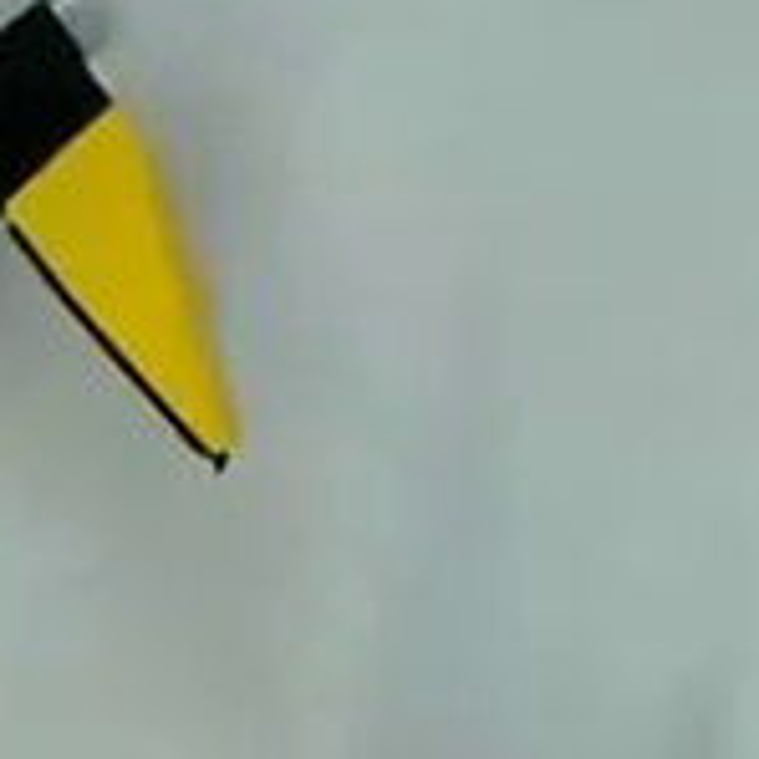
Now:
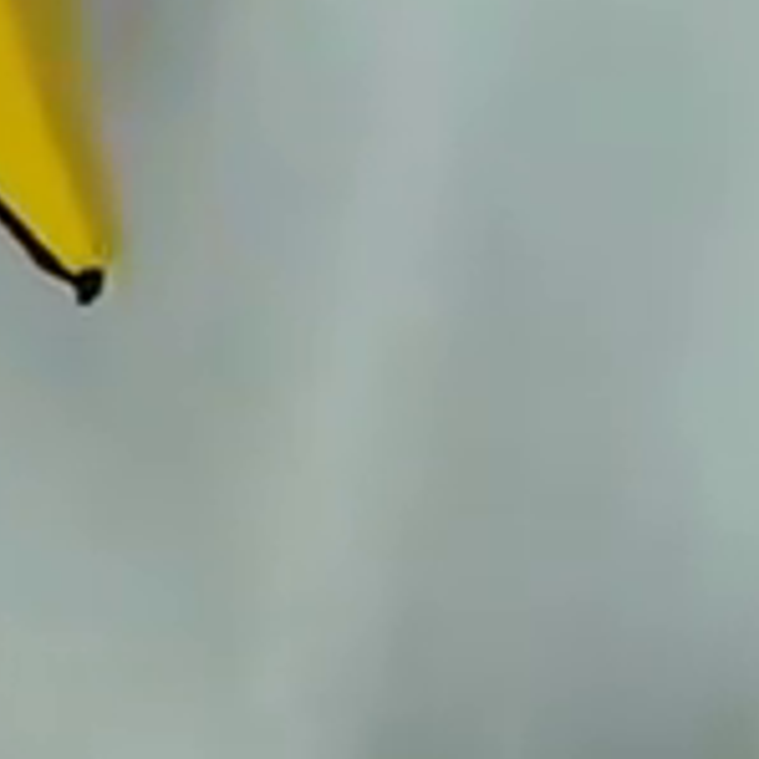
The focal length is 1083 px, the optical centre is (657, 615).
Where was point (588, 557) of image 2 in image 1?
[564, 652]
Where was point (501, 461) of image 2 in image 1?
[497, 576]
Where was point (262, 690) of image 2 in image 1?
[306, 752]
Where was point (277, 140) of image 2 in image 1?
[311, 308]
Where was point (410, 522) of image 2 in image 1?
[425, 623]
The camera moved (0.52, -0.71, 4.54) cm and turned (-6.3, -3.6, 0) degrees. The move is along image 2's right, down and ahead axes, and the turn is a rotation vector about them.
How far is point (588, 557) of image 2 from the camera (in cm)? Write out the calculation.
Match in image 1: (564, 652)
Lens distortion: small
Corrected for the turn = (564, 652) rotated by (6.3, 3.6, 0) degrees = (632, 533)
Disparity in x = 632 - 588 = 44 px
Pixels from centre = 632 - 657 = -25 px
Depth = (focal length * move right - pixels from centre * move ahead) / disparity = (1083 * 0.52 - (-25) * 4.54) / 44 = (563.16 - (-113.5)) / 44 = 676.66 / 44 = 15.4 cm
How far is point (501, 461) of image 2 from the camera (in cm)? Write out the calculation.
Match in image 1: (497, 576)
Lens distortion: small
Corrected for the turn = (497, 576) rotated by (6.3, 3.6, 0) degrees = (565, 456)
Disparity in x = 565 - 501 = 64 px
Pixels from centre = 565 - 657 = -92 px
Depth = (focal length * move right - pixels from centre * move ahead) / disparity = (1083 * 0.52 - (-92) * 4.54) / 64 = (563.16 - (-417.68)) / 64 = 980.84 / 64 = 15.3 cm
